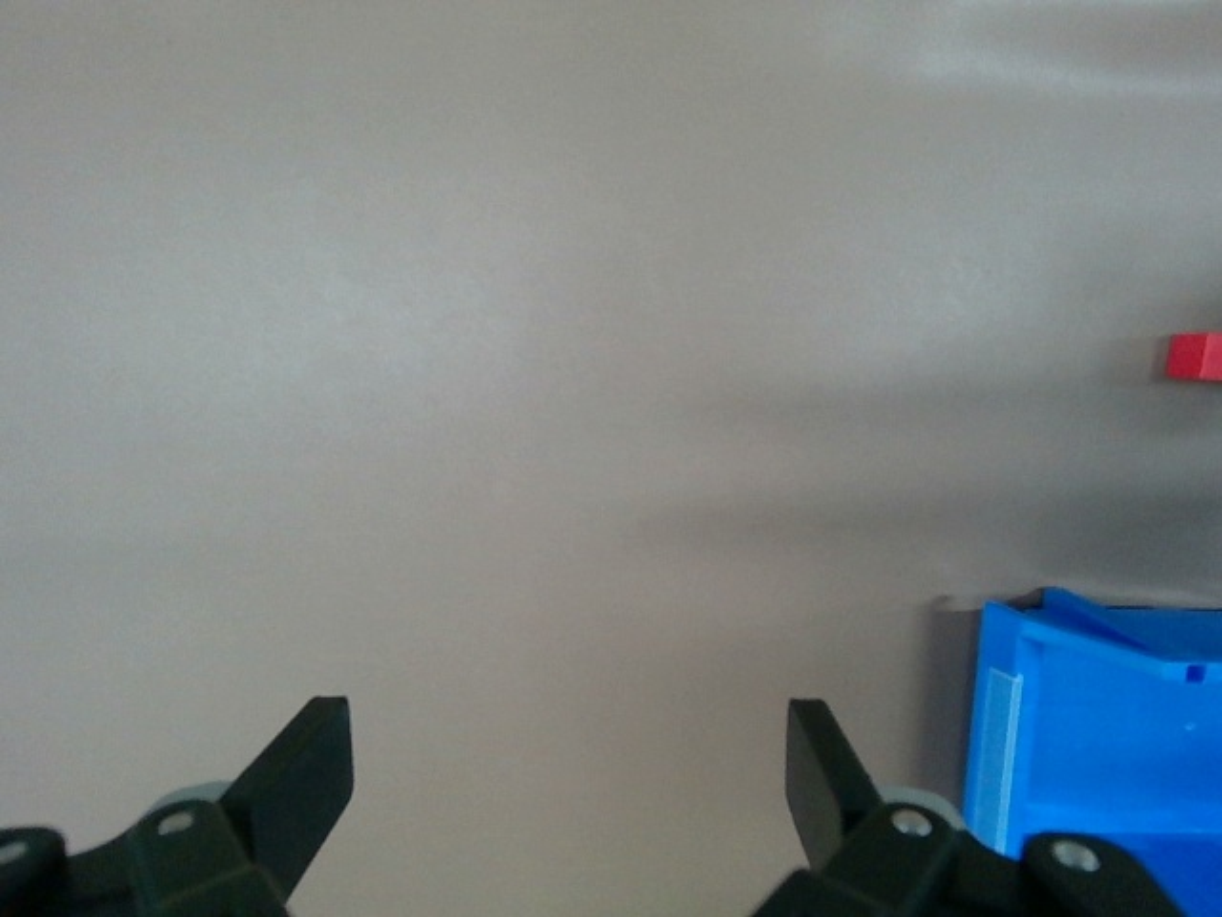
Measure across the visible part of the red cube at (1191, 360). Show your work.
Physical size ~ 3.8 cm
Endpoints: (1191, 333), (1191, 381)
Apparent size = 381 - 333 = 48 px
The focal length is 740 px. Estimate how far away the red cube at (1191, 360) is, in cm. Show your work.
Depth = focal length * physical size / apparent size = 740 * 3.8 / 48 = 58.6 cm
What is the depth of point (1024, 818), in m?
0.575
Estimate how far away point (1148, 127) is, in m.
0.565
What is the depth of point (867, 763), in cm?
62.6
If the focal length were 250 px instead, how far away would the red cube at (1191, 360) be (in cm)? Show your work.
Depth = focal length * physical size / apparent size = 250 * 3.8 / 48 = 19.8 cm
